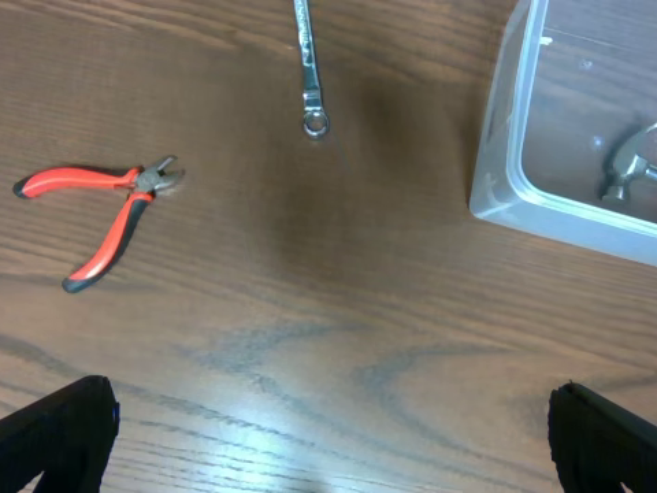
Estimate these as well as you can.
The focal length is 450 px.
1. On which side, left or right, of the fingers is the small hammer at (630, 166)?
right
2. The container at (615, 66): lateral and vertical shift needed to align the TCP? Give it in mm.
right 215 mm and up 48 mm
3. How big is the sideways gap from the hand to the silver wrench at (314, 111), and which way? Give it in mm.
left 14 mm
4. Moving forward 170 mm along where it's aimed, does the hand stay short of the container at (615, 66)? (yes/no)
yes
